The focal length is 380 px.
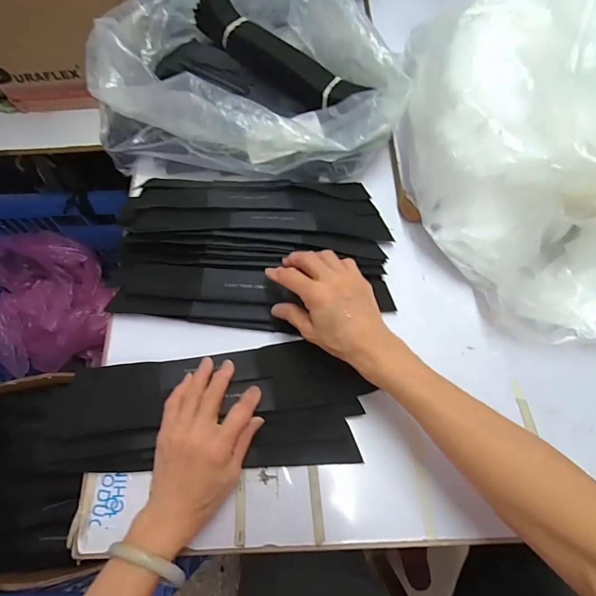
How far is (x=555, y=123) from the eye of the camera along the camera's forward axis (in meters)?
0.37

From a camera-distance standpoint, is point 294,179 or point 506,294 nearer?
point 506,294

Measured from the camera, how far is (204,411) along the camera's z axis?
1.155 feet

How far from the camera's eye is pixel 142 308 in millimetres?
443

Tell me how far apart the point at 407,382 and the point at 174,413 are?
0.714 ft

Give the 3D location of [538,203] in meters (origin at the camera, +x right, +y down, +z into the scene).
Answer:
(0.229, -0.090, 0.383)

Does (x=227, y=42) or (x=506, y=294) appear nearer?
(x=506, y=294)

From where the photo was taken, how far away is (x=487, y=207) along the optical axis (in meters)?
0.42

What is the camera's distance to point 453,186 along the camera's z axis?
43.4cm

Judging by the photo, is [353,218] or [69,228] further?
[69,228]

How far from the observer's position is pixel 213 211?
0.46 meters

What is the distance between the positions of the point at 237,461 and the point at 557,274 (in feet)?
1.25

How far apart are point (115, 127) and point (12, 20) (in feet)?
0.89

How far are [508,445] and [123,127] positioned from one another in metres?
0.59

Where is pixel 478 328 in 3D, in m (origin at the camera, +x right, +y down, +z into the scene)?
(0.203, 0.036, 0.444)

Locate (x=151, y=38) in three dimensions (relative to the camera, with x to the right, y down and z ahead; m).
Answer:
(-0.214, -0.375, 0.546)

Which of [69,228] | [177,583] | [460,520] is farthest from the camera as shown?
[69,228]

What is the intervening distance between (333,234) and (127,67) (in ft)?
1.22

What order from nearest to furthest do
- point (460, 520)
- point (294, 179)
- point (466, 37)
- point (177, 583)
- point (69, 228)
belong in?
point (177, 583), point (460, 520), point (466, 37), point (294, 179), point (69, 228)

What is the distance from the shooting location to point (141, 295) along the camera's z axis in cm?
44.5

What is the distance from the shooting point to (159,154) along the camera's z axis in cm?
51.9

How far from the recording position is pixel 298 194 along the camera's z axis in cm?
49.4

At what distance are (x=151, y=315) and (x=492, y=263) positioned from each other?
392 mm
